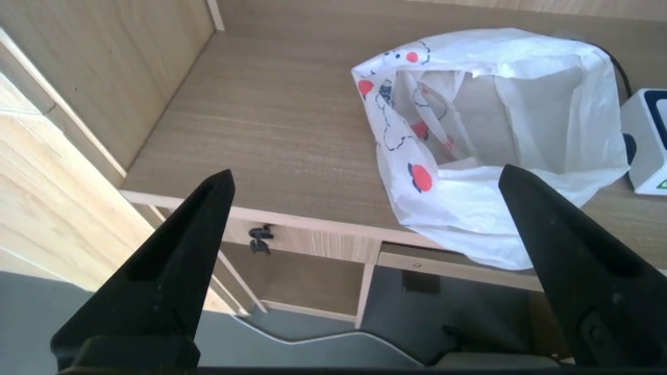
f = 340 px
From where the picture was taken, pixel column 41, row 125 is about 34 centimeters away.
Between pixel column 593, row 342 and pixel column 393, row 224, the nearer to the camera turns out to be pixel column 593, row 342.
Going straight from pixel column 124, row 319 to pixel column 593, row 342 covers 11 centimeters.
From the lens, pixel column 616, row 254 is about 8 centimeters away.
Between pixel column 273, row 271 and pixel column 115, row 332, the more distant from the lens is pixel column 273, row 271.
